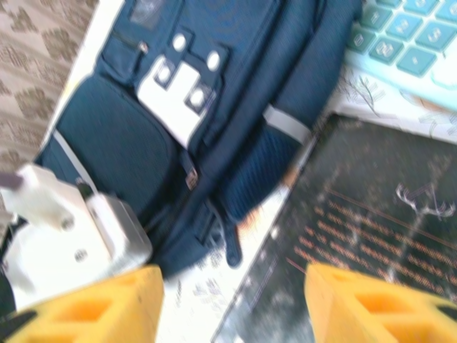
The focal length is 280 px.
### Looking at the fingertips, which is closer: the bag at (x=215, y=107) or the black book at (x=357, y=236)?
Should be the black book.

